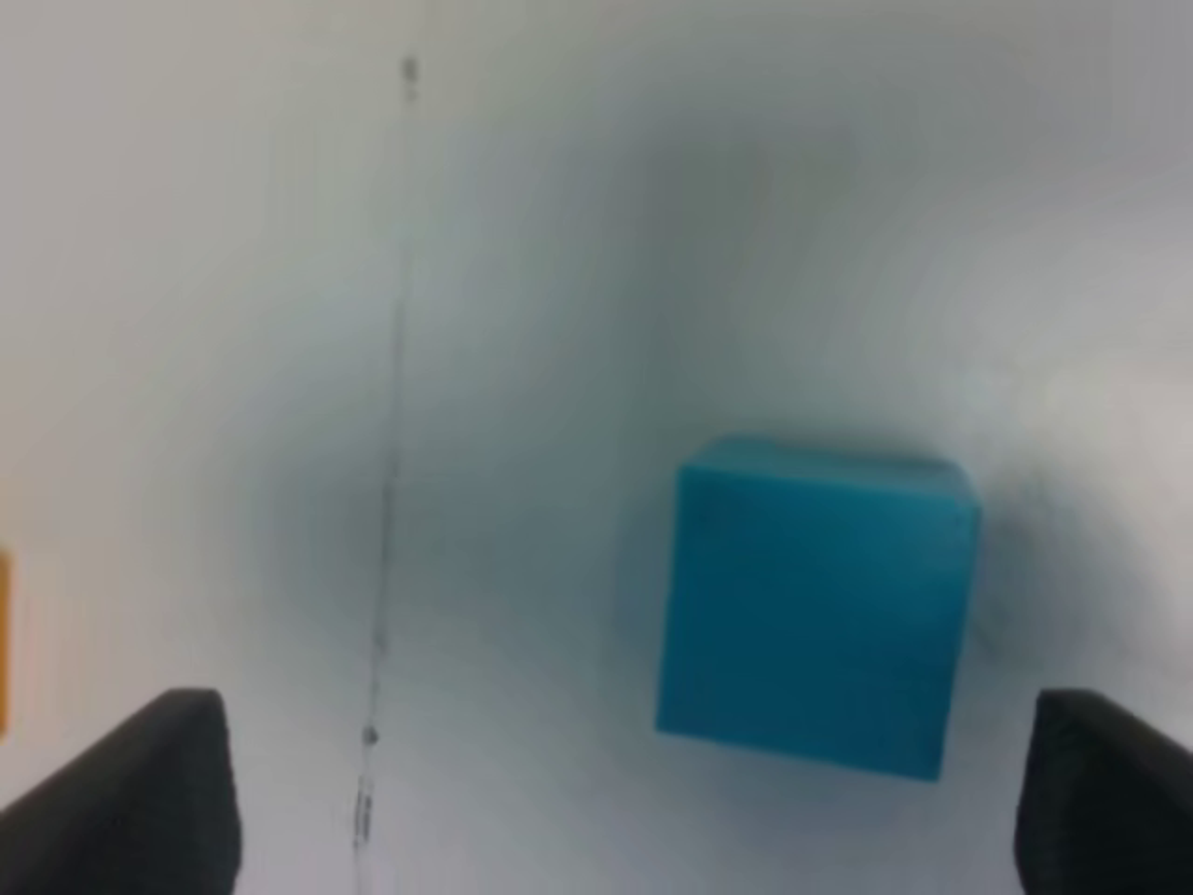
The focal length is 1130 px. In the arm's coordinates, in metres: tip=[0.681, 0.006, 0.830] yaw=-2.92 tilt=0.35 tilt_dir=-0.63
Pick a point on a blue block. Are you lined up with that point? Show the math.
Blue block: pixel (826, 567)
Where the gripper would land: (698, 618)
Offset right in the image ~ 0.017 m
Offset up in the image ~ 0.008 m
Image right, in the arm's axes = (cos(yaw), sin(yaw)) = (cos(-2.92), sin(-2.92)) = (-0.976, -0.220)
Image up, in the arm's axes = (-sin(yaw), cos(yaw)) = (0.220, -0.976)
Move = offset right * image right + offset up * image up = 0.017 * (-0.976, -0.220) + 0.008 * (0.220, -0.976) = (-0.015, -0.012) m
New position = tip + move = (0.681, 0.006) + (-0.015, -0.012) = (0.666, -0.006) m
Length of the move = sqrt((-0.015)**2 + (-0.012)**2) = 0.019 m
Lined up (within 0.02 m)? 0.019 < 0.02, so yes
